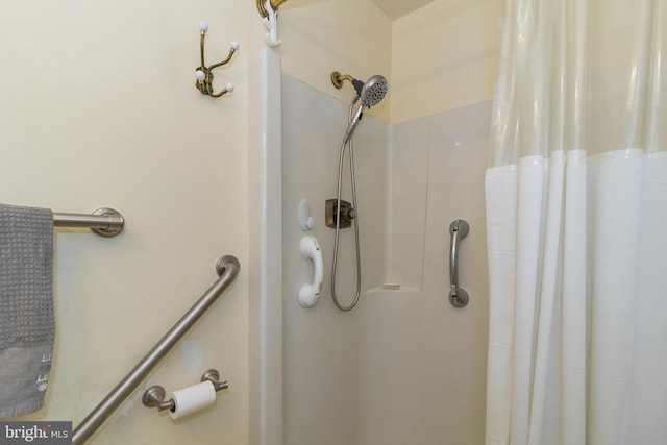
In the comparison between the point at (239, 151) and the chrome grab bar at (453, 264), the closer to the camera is the point at (239, 151).
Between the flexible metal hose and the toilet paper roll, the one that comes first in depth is the toilet paper roll.
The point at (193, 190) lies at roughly 88.8 centimeters from the camera.
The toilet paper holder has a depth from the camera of 81.4 centimeters.
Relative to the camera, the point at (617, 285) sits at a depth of 73.5 centimeters.
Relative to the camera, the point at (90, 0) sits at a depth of 74.6 centimeters.
